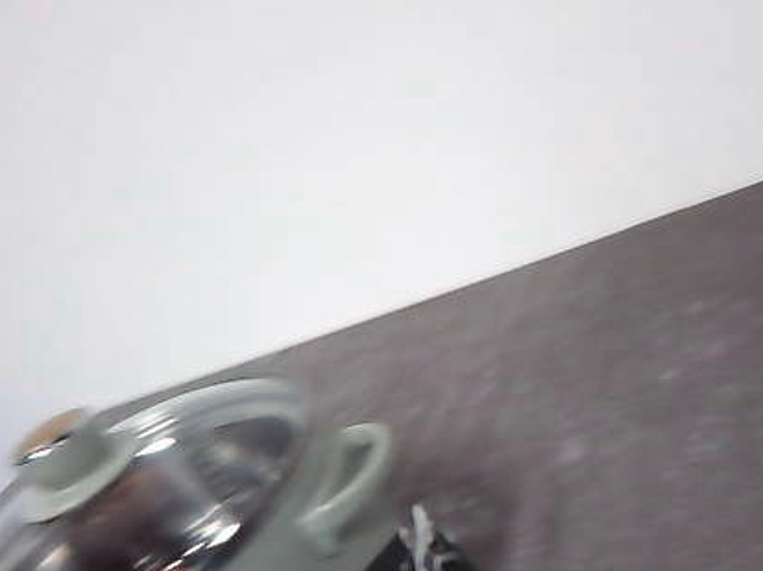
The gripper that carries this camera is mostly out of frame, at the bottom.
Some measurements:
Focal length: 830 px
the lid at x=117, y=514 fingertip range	400 mm.
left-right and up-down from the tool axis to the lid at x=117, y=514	177 mm to the left and 172 mm down.
